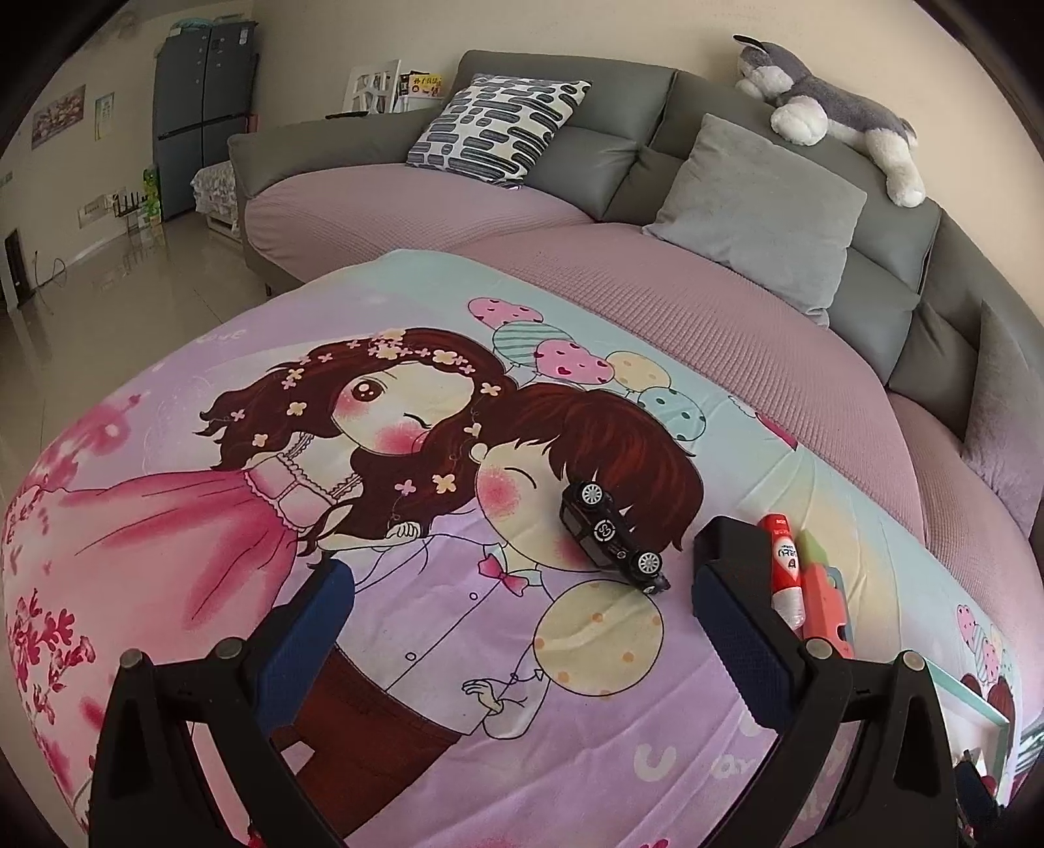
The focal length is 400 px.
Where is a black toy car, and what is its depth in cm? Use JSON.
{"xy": [588, 513], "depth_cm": 19.1}
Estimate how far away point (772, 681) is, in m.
0.061
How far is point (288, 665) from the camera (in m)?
0.067
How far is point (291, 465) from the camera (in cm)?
20.4
